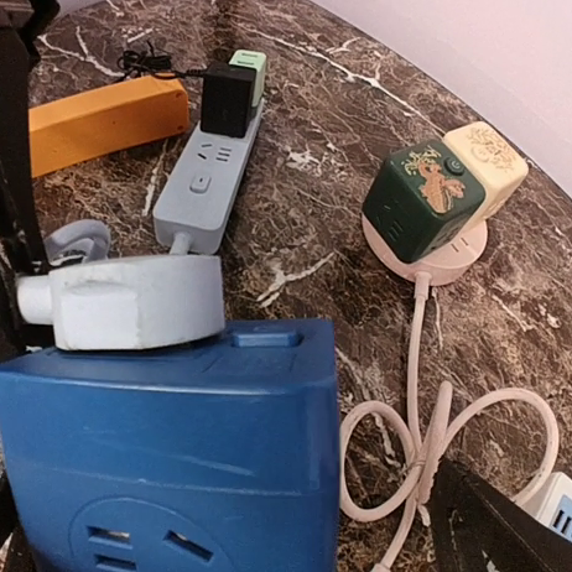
Printing this photo line by line beginning at the top, would the plug seen at x=123, y=302 start printing later than the grey strip seen at x=206, y=182? Answer: yes
Suppose the grey strip seen at x=206, y=182 and the plug seen at x=123, y=302 were shifted, keeping their distances from the camera, so it looked straight through both. Which would be at the back, the plug seen at x=123, y=302 or the grey strip seen at x=206, y=182? Answer: the grey strip
If the plug seen at x=123, y=302 and the grey strip seen at x=206, y=182 swapped places, would the plug seen at x=123, y=302 look bigger to the camera afterward? Answer: no
Someone faces the lens and wants the grey strip seen at x=206, y=182. Starting from the green-and-cream cube seen at x=438, y=188, which way should they reach, their left or right? Answer: right
Taking max over x of the image's centre point and the green-and-cream cube seen at x=438, y=188, which would be picked, the object or the centre? Answer: the object
Is the left half of the image free of the plug seen at x=123, y=302? Answer: no
